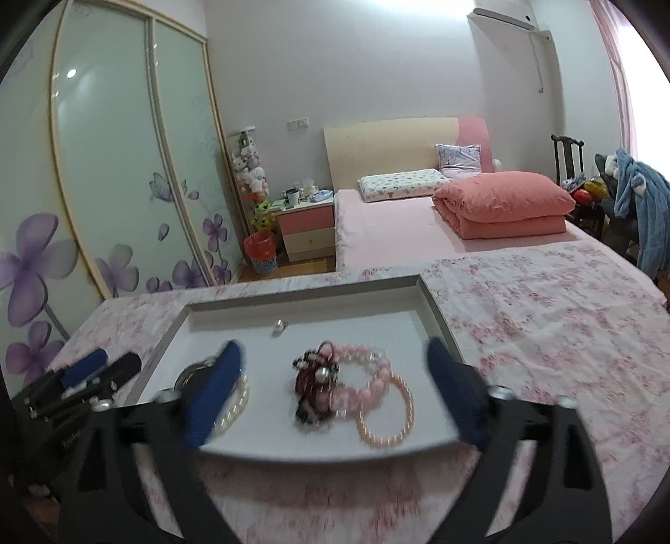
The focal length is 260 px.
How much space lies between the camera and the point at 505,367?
0.197m

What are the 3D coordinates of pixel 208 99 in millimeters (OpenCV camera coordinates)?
(-1077, -1475, 1653)

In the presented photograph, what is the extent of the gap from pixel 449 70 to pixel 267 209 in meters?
2.071

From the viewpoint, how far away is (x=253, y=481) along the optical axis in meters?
0.146

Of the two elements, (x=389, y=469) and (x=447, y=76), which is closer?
(x=389, y=469)

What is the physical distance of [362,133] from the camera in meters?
1.886

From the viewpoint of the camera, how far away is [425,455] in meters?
0.148

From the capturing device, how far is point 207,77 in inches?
62.04

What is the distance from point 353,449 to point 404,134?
2.198m

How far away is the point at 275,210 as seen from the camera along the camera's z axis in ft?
6.358

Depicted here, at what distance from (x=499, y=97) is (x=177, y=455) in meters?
2.833

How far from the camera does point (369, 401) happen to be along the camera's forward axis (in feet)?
0.645

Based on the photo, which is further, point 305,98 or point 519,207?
point 305,98

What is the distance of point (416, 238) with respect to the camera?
1.167 metres

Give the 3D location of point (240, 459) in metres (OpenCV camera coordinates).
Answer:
(-0.069, 0.138, 0.144)

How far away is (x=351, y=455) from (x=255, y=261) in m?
1.977

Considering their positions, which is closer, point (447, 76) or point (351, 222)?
point (351, 222)
